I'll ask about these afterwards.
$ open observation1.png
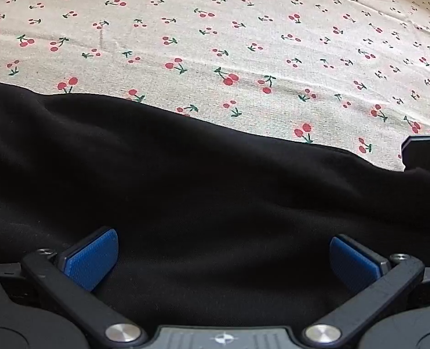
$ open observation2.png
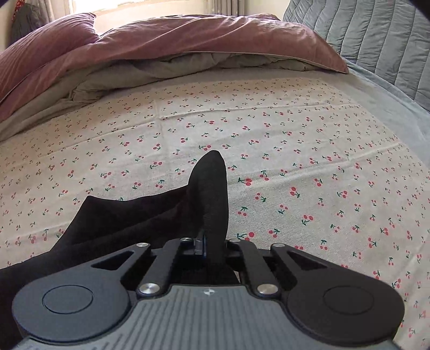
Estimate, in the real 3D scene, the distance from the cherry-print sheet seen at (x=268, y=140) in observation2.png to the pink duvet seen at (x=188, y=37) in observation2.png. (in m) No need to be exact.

0.44 m

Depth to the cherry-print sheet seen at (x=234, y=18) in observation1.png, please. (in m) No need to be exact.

0.28 m

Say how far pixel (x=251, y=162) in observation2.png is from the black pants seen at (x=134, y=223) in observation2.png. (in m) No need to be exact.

0.18 m

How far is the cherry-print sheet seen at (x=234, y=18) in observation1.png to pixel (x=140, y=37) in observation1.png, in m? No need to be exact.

0.09 m

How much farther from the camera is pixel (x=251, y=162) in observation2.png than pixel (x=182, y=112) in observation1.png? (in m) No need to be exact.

0.07 m

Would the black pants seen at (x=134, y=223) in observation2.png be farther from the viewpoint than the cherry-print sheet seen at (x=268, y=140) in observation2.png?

no

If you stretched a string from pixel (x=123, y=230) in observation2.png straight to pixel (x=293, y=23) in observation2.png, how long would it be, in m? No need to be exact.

1.09 m

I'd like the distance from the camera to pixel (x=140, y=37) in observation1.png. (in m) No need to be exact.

0.24 m

